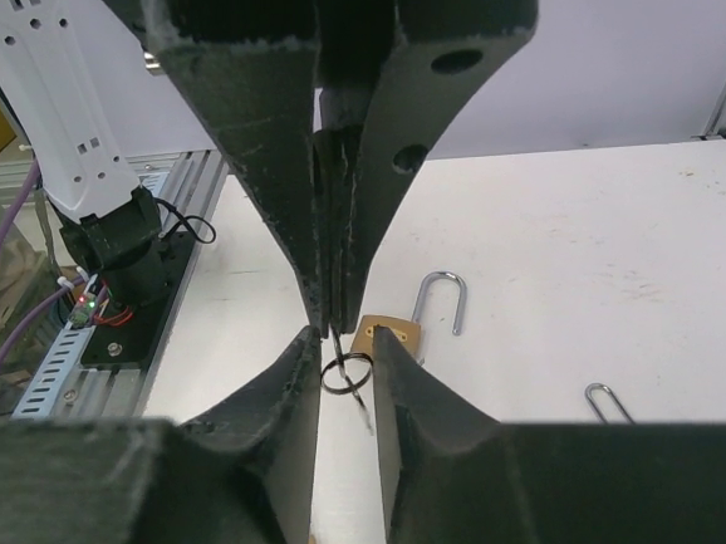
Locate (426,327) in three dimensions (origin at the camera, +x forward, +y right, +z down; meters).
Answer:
(0.470, 0.060, 0.053)

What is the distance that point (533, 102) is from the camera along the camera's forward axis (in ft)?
2.352

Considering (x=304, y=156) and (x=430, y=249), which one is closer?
(x=304, y=156)

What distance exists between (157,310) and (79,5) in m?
0.424

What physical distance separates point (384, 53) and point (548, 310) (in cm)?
44.4

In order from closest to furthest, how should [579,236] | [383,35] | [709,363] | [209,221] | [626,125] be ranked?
[383,35] → [709,363] → [579,236] → [209,221] → [626,125]

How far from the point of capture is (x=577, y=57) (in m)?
0.670

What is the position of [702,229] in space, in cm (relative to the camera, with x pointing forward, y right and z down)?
(54.0, 37.3, -4.7)

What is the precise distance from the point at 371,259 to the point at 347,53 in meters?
0.059

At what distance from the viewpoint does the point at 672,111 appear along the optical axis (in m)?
0.722

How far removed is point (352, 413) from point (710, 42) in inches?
26.69

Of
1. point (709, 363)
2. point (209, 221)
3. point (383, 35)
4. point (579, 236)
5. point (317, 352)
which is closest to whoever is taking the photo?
point (383, 35)

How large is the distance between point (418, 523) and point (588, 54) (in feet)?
2.463

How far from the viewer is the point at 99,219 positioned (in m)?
0.415

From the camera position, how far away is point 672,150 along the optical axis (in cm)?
65.7

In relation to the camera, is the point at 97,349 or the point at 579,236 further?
the point at 579,236

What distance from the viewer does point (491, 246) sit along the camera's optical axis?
21.45 inches

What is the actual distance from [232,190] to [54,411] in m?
0.352

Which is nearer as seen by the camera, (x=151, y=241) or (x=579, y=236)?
(x=151, y=241)

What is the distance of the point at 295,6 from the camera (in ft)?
0.201

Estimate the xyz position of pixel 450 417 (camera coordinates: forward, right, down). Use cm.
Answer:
(8.0, 1.4, 2.4)

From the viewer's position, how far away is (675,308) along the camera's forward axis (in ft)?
1.519

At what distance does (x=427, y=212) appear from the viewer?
1.961 ft
